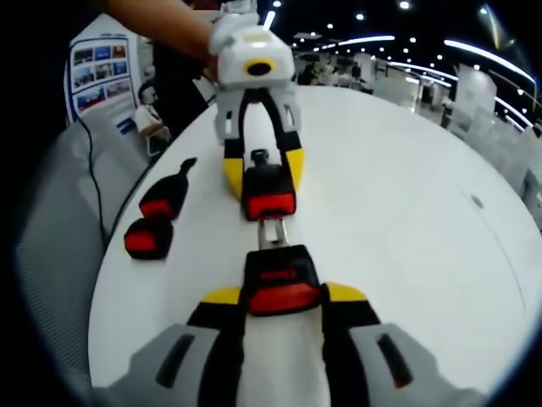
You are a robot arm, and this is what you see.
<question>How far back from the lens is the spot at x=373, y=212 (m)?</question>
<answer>Somewhere near 0.182 m.</answer>
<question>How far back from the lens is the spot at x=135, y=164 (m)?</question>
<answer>Somewhere near 0.267 m.</answer>
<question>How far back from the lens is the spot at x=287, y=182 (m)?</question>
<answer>Somewhere near 0.180 m.</answer>
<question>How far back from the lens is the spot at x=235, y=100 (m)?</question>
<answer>Somewhere near 0.167 m.</answer>
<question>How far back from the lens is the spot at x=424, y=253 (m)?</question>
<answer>Somewhere near 0.136 m.</answer>
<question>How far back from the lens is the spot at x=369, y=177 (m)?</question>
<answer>Somewhere near 0.232 m.</answer>
